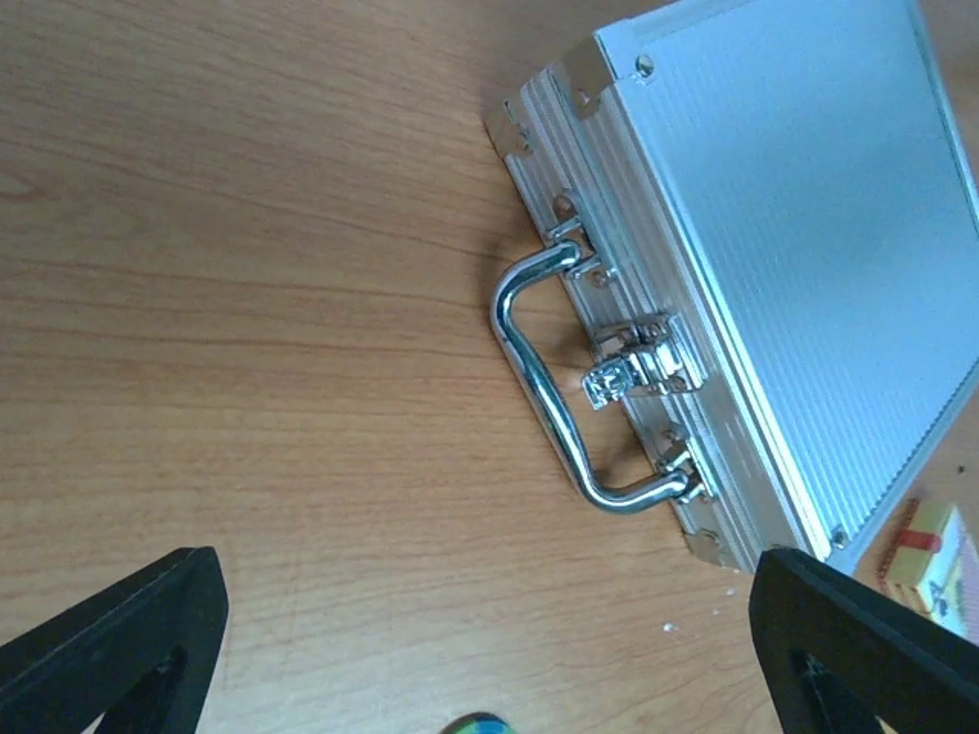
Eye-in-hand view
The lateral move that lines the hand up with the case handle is 52 mm right.
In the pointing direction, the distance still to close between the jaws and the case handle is 108 mm.
